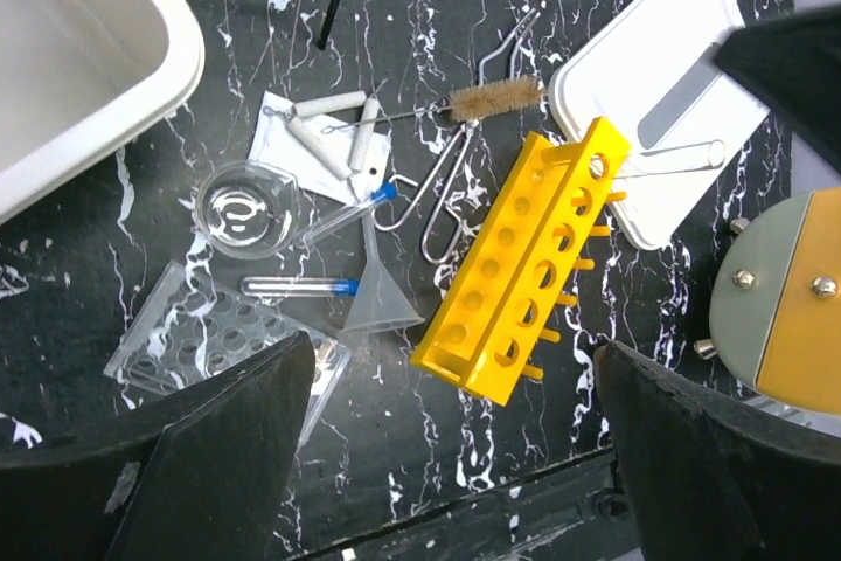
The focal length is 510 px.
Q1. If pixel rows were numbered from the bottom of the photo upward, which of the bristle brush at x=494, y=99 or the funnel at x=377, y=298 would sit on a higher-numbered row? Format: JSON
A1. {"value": "the bristle brush"}

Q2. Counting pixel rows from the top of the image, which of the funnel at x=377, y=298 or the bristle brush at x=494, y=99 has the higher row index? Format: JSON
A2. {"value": "the funnel"}

